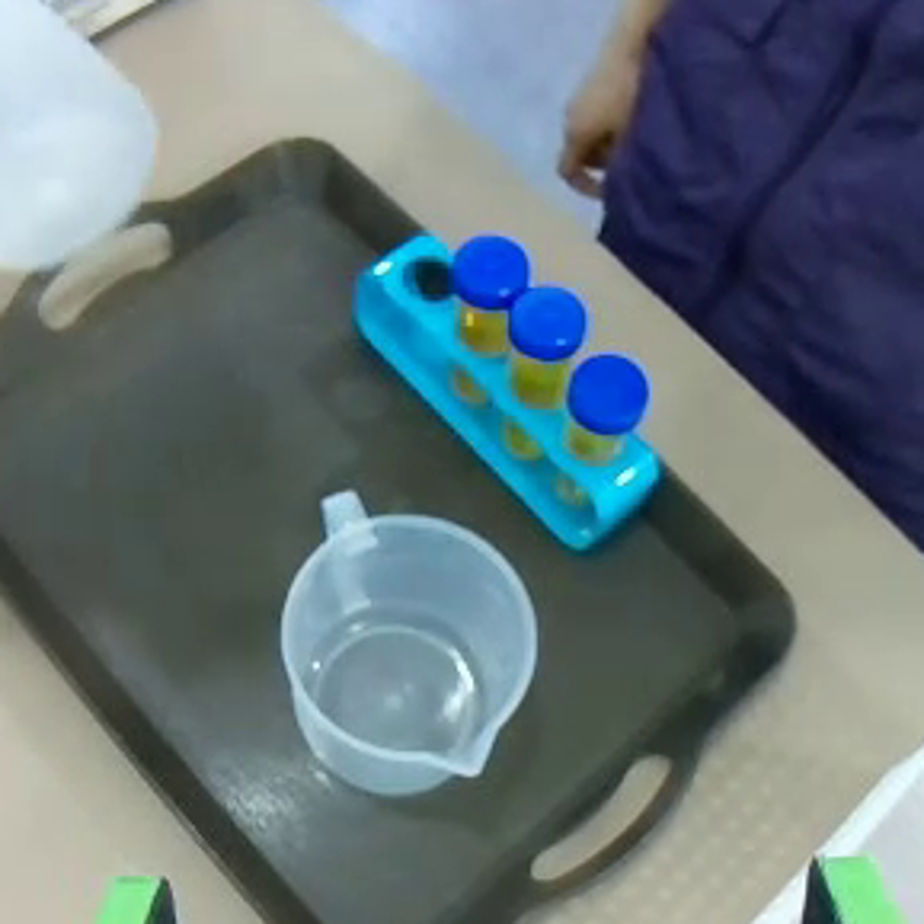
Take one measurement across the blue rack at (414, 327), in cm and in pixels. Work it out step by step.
Real span ≈ 17.3 cm
Opposite edges: (375, 265), (626, 516)
Span in the image = √((626 − 375)² + (516 − 265)²) = 355 px
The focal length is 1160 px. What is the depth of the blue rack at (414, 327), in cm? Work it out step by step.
Depth = focal length × real span / span in the image = 1160 × 17.3 / 355 = 56.5 cm
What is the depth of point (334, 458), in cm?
57.5
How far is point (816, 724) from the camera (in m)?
0.561
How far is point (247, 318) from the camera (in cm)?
59.9
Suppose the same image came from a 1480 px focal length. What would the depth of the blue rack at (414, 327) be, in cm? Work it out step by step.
Depth = focal length × real span / span in the image = 1480 × 17.3 / 355 = 72.1 cm
